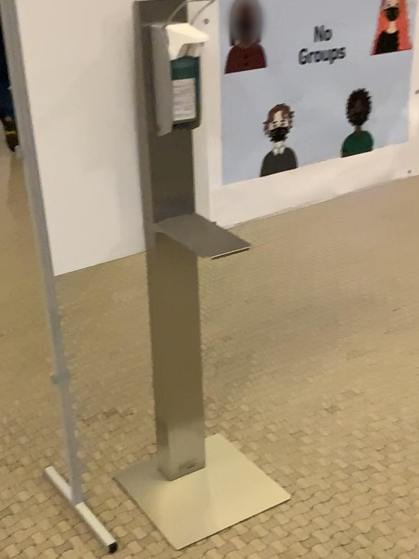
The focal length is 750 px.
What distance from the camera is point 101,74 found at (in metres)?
1.78

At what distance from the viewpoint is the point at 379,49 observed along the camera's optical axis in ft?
7.63

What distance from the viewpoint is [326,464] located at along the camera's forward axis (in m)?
2.32

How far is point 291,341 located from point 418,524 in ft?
3.75

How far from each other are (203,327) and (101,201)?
1442 mm

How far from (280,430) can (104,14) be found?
1425 mm

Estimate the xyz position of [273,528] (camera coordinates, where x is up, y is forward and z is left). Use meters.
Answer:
(-0.70, 2.05, -0.18)

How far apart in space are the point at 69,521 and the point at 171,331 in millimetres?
625

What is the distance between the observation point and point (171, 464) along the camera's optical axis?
2.25m

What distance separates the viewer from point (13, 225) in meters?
4.62

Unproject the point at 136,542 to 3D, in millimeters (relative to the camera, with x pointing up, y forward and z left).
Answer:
(-725, 2010, 201)

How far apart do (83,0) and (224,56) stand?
1.41ft

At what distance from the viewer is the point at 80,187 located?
1.84 metres

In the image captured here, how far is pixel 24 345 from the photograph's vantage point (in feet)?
10.3

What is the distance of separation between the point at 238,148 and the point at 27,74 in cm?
66

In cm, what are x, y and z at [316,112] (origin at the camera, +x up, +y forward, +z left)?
(49, 224, -31)

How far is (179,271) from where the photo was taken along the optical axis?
205 centimetres

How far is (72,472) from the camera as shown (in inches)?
87.9
